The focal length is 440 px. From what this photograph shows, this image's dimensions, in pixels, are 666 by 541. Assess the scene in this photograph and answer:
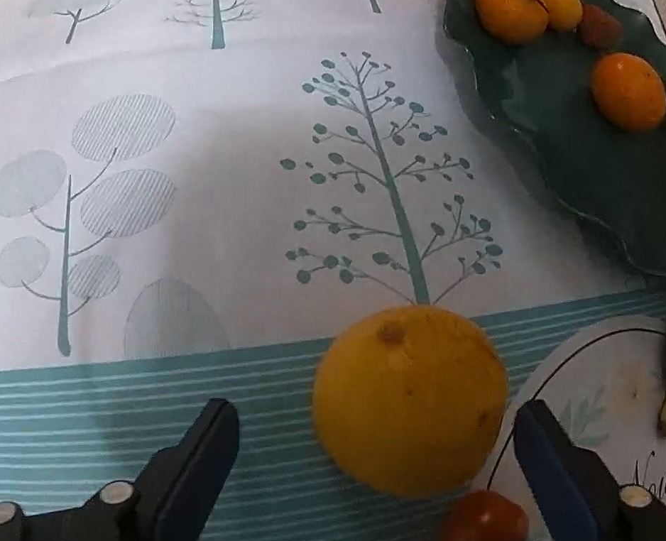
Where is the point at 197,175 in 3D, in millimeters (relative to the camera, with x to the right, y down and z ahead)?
(-50, -35, 153)

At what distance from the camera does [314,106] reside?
172 millimetres

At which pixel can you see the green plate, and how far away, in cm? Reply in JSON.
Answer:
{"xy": [601, 181], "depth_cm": 18.5}

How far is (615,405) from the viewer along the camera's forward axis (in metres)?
0.154

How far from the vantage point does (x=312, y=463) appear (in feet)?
0.425

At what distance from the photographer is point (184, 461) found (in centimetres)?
8.1

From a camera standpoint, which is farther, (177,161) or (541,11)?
(541,11)

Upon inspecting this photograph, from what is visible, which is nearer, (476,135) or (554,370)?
(554,370)

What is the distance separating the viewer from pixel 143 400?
12.6 centimetres

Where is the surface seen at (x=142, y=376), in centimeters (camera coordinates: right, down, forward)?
(-6.2, 3.3, 12.8)

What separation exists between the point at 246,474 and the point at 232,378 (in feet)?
0.102

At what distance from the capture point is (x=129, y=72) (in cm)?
16.3

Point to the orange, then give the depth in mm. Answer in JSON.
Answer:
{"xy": [410, 401], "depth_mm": 94}

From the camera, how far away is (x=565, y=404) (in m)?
0.151

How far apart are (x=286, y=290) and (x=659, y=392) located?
0.590ft

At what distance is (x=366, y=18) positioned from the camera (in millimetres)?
196

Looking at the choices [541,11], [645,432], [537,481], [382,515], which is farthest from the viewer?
[541,11]

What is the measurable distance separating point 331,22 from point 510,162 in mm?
110

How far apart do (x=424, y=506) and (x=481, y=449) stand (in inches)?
1.87
